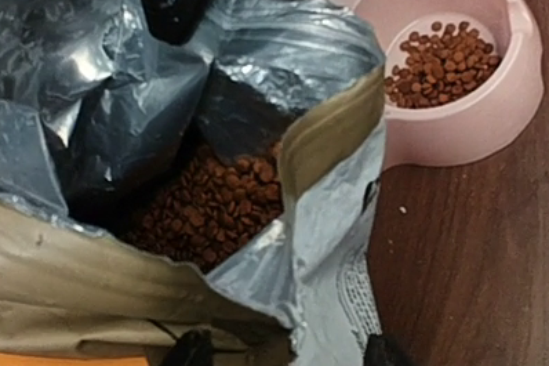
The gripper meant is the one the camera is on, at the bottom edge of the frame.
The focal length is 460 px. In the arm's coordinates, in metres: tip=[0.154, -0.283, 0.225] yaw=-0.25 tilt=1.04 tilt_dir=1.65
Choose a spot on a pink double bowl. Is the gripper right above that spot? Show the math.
Pink double bowl: pixel (479, 134)
Where the gripper would land: (454, 351)
Error right in the image ≈ 0.037 m
Error up in the image ≈ 0.130 m
Image right, in the arm's axes = (cos(yaw), sin(yaw)) = (cos(-0.25), sin(-0.25)) = (0.969, -0.247)
Image up, in the arm's axes = (-sin(yaw), cos(yaw)) = (0.247, 0.969)
Move = error right · image right + error up · image up = 0.037 · (0.969, -0.247) + 0.130 · (0.247, 0.969) = (0.068, 0.117) m
Goal = tip + move = (0.154, -0.283) + (0.068, 0.117) = (0.222, -0.166) m
Length of the move = √(0.068² + 0.117²) = 0.135 m
Lined up (within 0.02 m)? 0.135 ≥ 0.02, so no
